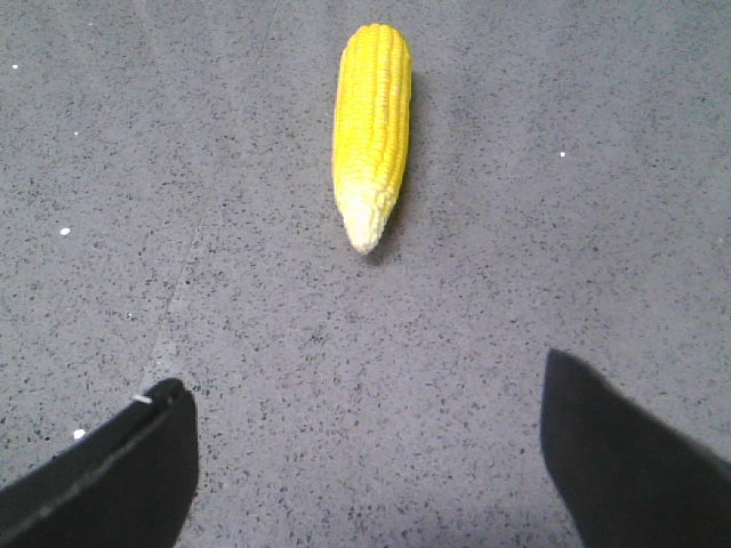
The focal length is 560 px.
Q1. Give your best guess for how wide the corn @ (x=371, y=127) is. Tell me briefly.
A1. Around 46mm across.

